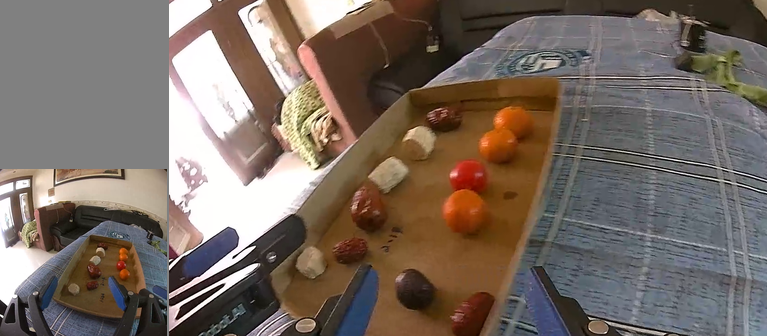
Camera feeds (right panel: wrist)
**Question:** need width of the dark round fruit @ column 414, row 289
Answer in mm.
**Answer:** 28 mm

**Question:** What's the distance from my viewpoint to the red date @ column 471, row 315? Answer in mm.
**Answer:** 146 mm

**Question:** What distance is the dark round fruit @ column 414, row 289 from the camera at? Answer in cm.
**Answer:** 16.7 cm

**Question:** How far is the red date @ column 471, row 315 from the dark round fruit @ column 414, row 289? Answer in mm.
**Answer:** 41 mm

